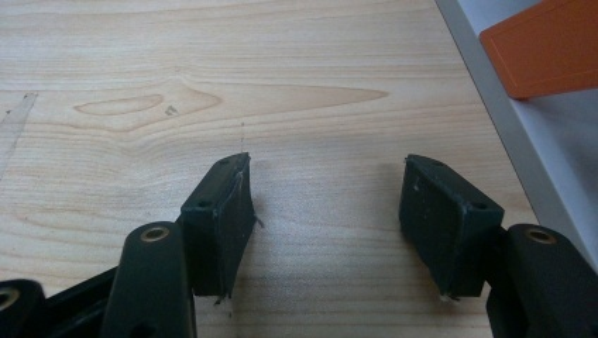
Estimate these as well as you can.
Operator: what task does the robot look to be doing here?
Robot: No clear task is visible; the gripper is just over a table surface with nothing between its fingers.
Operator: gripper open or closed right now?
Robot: It's open, with a clear gap between the two fingers.
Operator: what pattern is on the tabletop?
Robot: Light wood grain with a knot
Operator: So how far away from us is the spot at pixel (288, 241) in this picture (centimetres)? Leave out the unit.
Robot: 10.3
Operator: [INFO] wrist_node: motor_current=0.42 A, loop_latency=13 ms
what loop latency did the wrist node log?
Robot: The logged loop latency was 13 ms.
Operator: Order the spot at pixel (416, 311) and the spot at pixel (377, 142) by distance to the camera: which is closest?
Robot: spot at pixel (416, 311)
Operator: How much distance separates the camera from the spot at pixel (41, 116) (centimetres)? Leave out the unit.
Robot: 12.8
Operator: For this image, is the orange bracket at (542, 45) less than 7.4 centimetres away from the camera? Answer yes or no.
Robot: No
